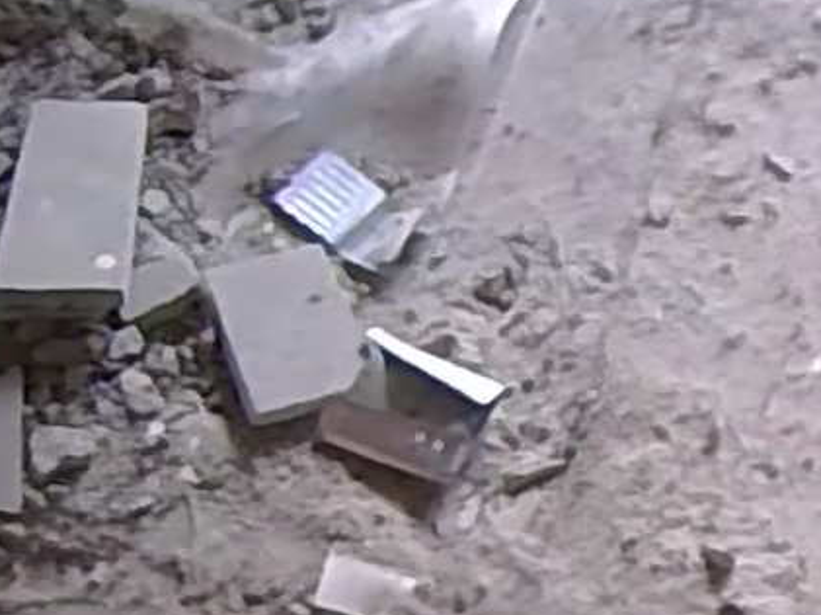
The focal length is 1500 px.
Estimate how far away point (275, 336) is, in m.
0.86
